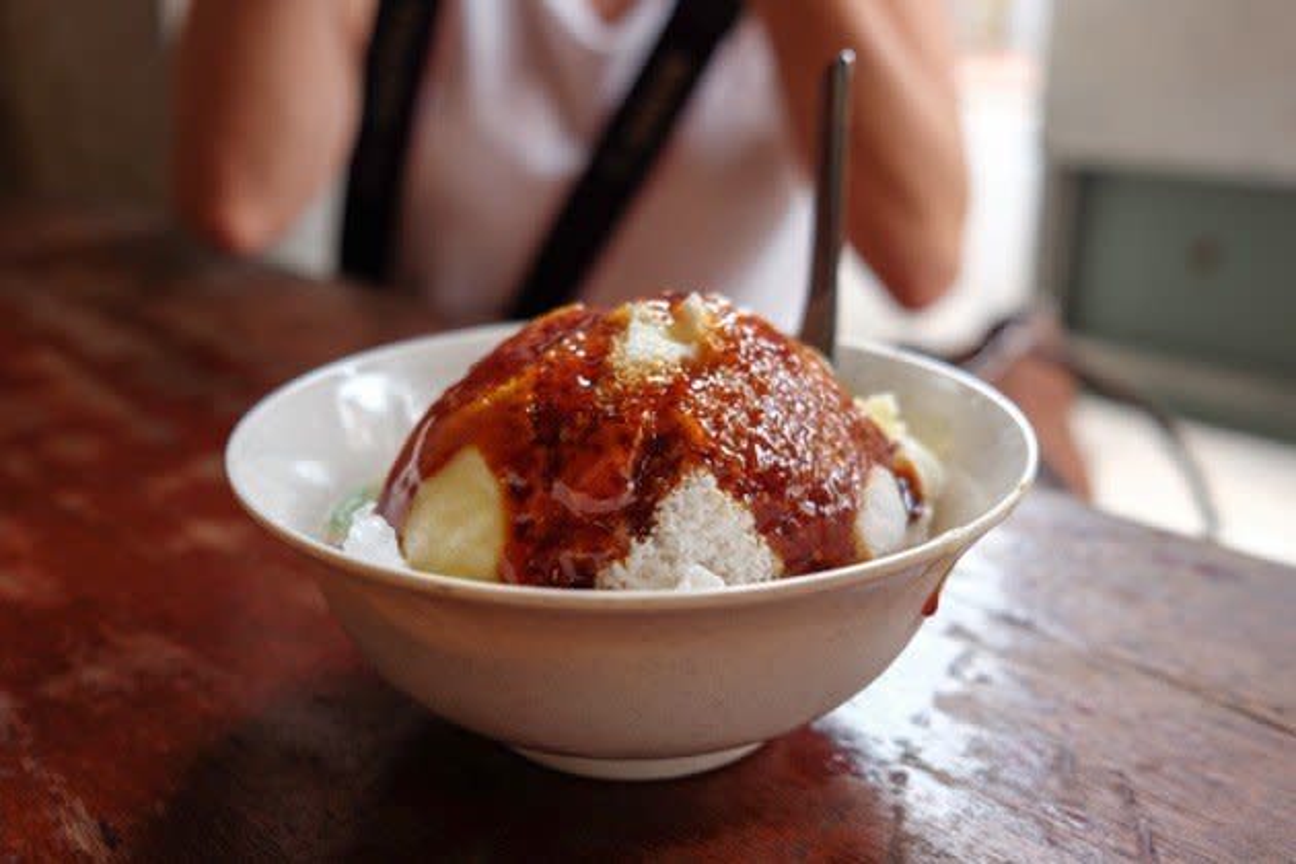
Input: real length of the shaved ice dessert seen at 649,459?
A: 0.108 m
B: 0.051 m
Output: A
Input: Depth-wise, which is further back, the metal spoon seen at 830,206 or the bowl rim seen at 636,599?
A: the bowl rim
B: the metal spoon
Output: B
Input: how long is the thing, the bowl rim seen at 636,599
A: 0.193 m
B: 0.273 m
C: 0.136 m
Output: C
